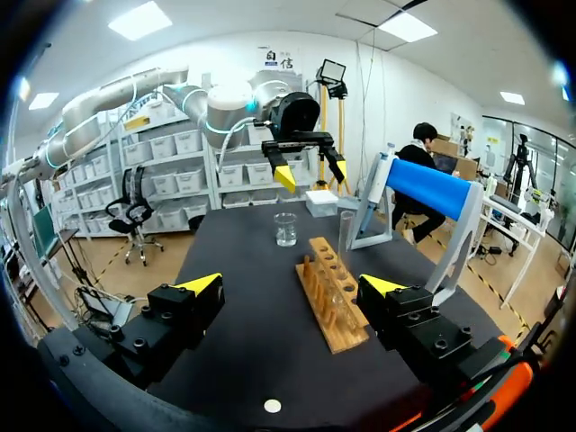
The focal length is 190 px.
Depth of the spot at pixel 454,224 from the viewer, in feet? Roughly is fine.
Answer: 7 ft
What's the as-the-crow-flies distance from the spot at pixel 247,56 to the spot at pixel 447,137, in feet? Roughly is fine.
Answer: 13 ft
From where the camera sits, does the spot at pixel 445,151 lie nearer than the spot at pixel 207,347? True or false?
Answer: false
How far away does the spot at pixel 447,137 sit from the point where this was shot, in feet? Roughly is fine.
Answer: 9 ft
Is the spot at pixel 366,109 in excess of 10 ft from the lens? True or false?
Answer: false
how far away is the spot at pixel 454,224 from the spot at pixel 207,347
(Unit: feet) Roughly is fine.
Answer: 10 ft
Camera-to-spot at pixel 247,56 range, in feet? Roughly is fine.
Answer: 6 ft
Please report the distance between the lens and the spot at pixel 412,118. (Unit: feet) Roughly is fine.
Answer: 8 ft
